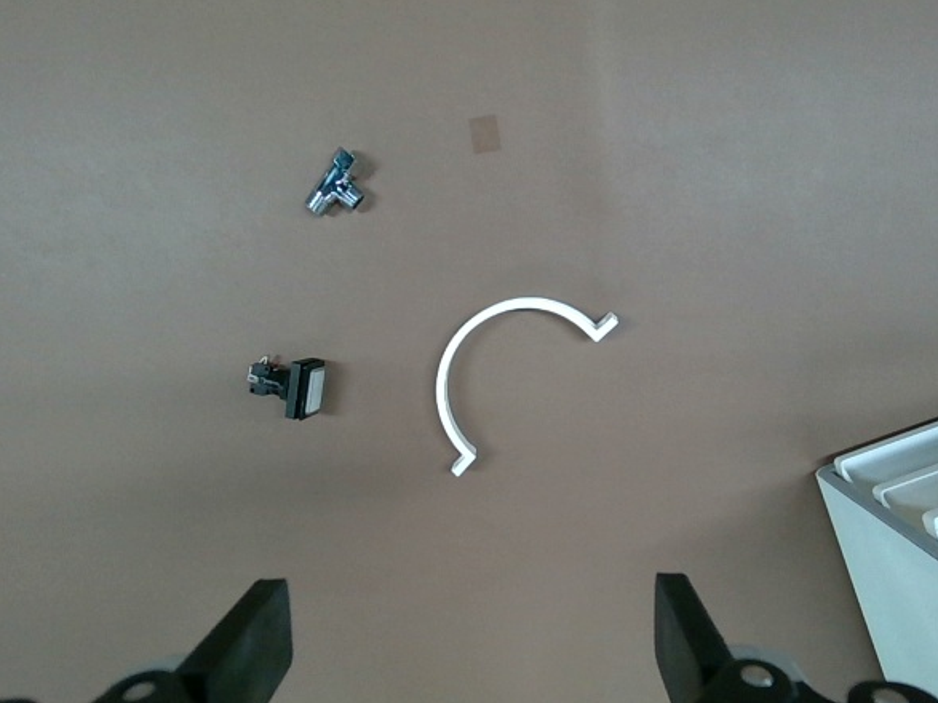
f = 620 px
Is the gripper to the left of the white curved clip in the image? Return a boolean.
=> true
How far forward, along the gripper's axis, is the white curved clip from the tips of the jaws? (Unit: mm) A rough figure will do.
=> 384 millimeters
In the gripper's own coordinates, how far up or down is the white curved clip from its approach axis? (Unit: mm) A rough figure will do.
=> 73 millimeters up
